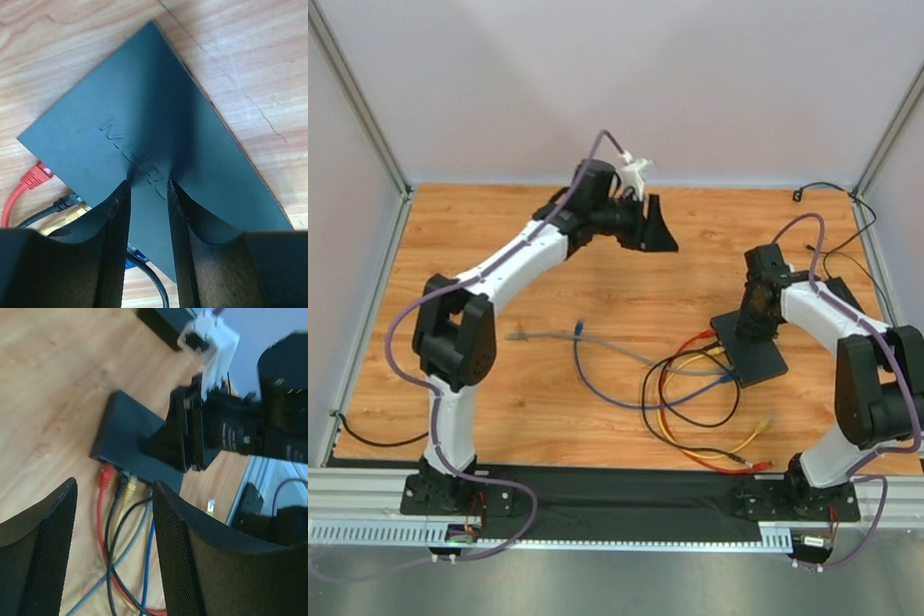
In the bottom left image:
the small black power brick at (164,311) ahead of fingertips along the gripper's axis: 36.9 cm
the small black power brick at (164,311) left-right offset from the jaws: 7.6 cm to the right
